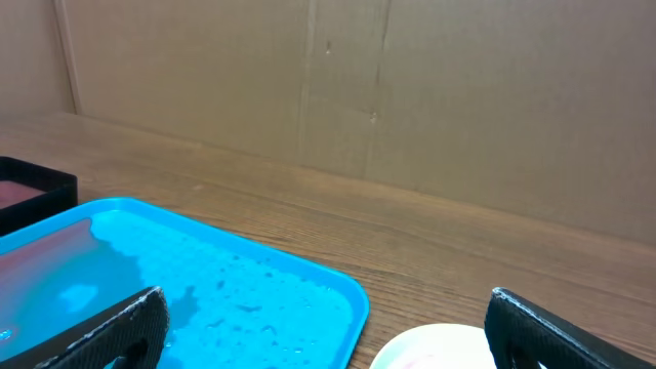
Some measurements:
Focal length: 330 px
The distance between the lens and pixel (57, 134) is 755 millimeters.
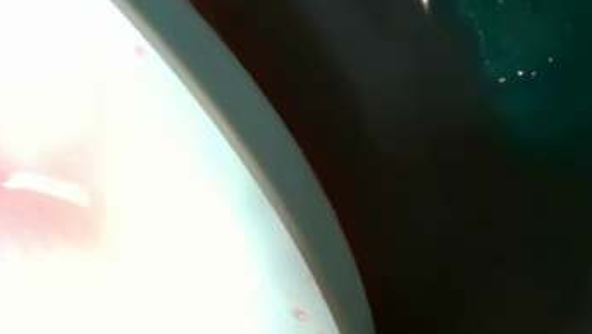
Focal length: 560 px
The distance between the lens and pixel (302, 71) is 83 millimeters.
